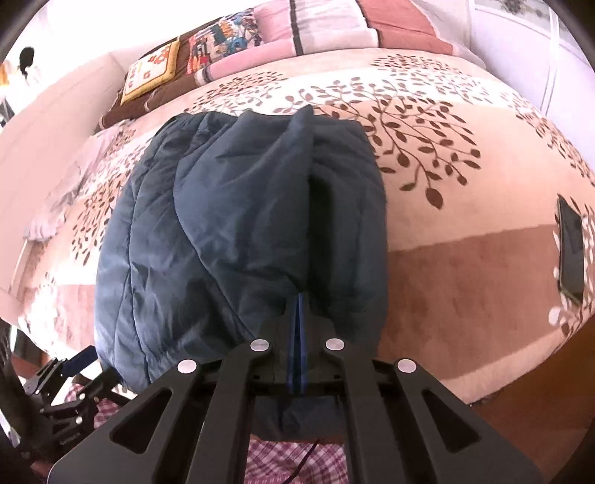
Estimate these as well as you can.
Is the distance from the camera to the spot at (437, 350) greater than the distance to the spot at (313, 401)? Return a boolean. Answer: true
The spot at (198, 168) and the spot at (402, 311): distance? Use a full sentence. Answer: A straight line from the spot at (198, 168) to the spot at (402, 311) would be 197 mm long.
Work out how far the spot at (238, 91) is from the camera's viewpoint. Use a full sentence. Answer: Relative to the camera, the spot at (238, 91) sits at a depth of 539 mm.
Distance of the spot at (238, 91) relative to the spot at (437, 350)? Use a full sentence. Answer: The distance of the spot at (437, 350) from the spot at (238, 91) is about 715 mm.
